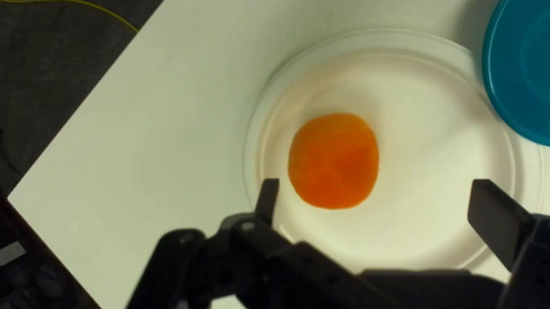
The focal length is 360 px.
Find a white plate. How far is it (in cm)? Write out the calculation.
Location: (391, 76)
Edge pixels: (244, 155), (534, 145)
Span in pixels = √((534 - 244)² + (155 - 145)²) = 290 px
Actual span ≈ 17.2 cm
Depth = focal length · actual span / span in pixels = 360 · 17.2 / 290 = 21.4 cm
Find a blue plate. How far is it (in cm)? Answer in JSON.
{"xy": [548, 35], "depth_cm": 17.7}
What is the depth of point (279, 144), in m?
0.240
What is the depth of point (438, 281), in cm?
9.3
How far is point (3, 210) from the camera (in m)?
1.268
